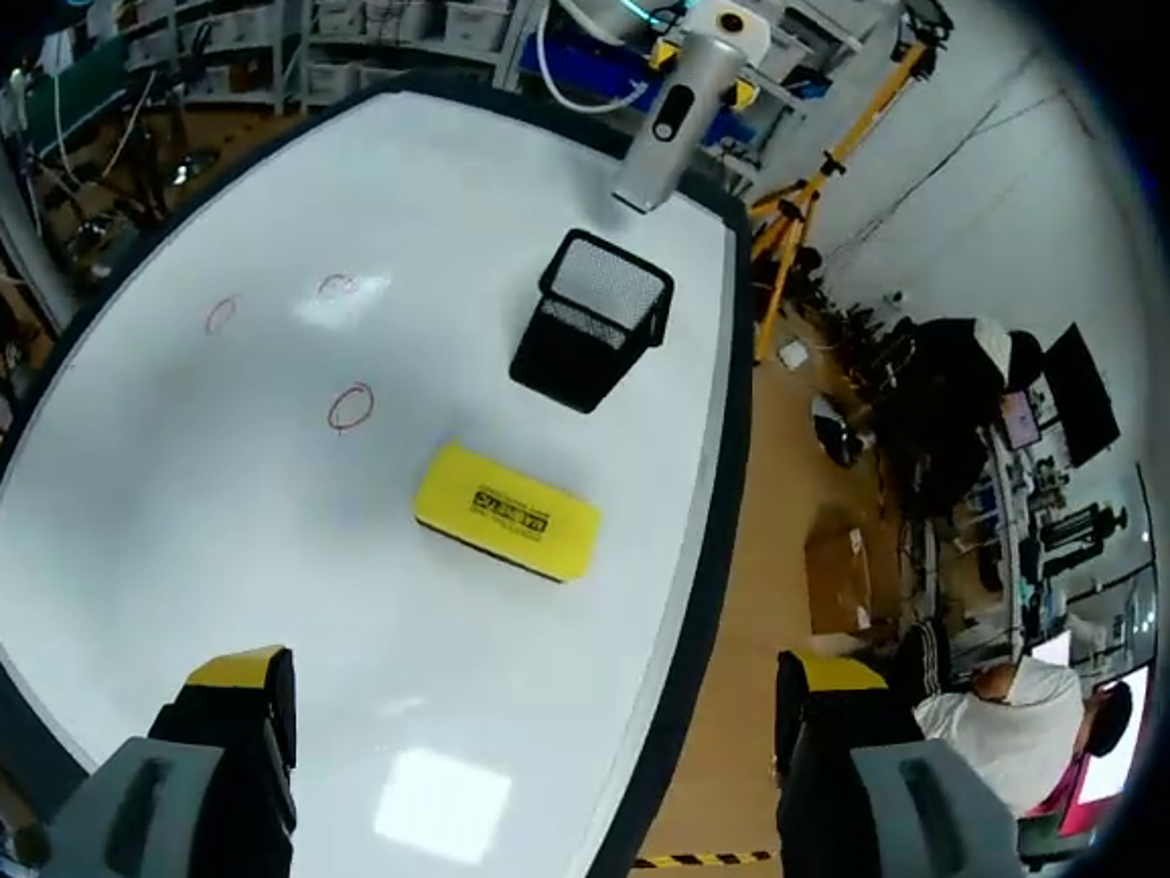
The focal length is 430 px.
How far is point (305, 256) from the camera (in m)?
0.303
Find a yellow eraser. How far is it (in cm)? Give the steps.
Pixel: (491, 507)
Edges: (425, 478), (591, 551)
Apparent size = sqrt((591 - 425)**2 + (551 - 478)**2) = 181 px
Actual size ~ 10.9 cm
Depth = focal length * actual size / apparent size = 430 * 10.9 / 181 = 25.9 cm
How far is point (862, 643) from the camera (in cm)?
121.4
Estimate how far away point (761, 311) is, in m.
1.567
